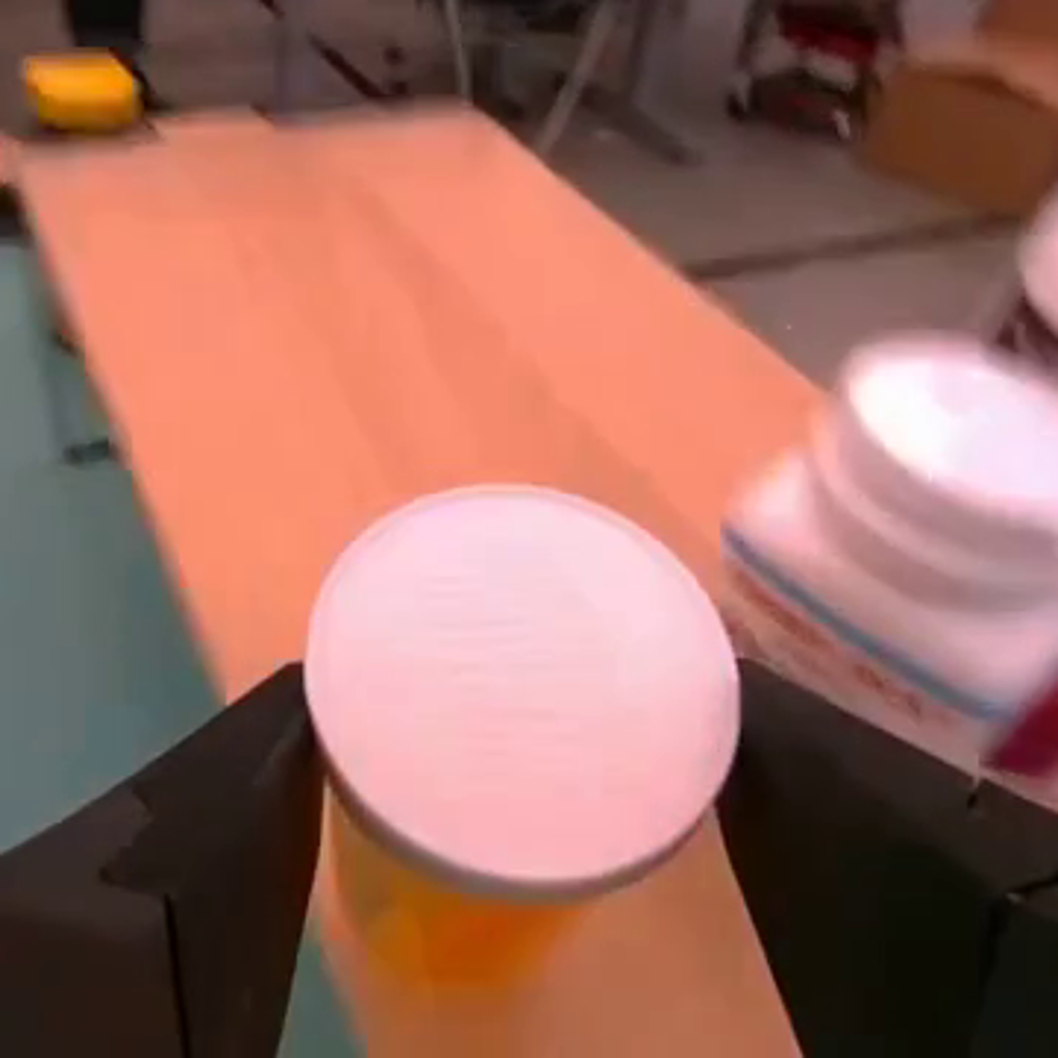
Input: Teleop here, how wide is the white cap located at (x=521, y=680) so I can set the jaws in centimetres?
Output: Roughly 4.2 cm.
Input: Which sits in front relative to the camera, the bottle located at (x=921, y=539) or the white cap located at (x=521, y=680)?
Output: The white cap, it seems.
